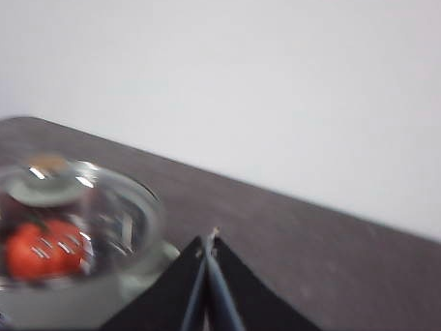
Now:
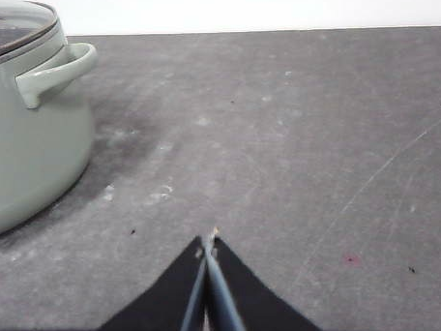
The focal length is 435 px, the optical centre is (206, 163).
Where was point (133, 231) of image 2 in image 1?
out of view
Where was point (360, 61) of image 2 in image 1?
[396, 276]
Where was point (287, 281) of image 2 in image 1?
out of view
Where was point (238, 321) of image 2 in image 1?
on the gripper
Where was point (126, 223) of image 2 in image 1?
out of view
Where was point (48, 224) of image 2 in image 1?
out of view
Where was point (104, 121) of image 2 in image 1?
hidden
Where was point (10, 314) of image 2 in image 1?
out of view
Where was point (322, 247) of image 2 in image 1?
out of view
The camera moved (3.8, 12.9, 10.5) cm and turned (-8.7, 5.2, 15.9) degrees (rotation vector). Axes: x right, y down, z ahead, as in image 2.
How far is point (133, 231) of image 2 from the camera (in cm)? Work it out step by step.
Same point in image 1: out of view, so can't triangulate
Depth by eye ≈ 33.8 cm
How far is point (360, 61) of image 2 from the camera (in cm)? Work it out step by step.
Same point in image 1: (396, 276)
Lens distortion: small
Without the rotation = (396, 276) rotated by (8.7, -5.2, -15.9) degrees = (361, 158)
Parallax in y = 158 - 61 = 97 px
Pixels from centre = 158 - 163 = -5 px
Depth = (focal length * move down - pixels from centre * move ahead) / parallax = (435 * 12.9 - (-5) * 10.5) / 97 = (5611.5 - (-52.5)) / 97 = 5664 / 97 = 58.4 cm
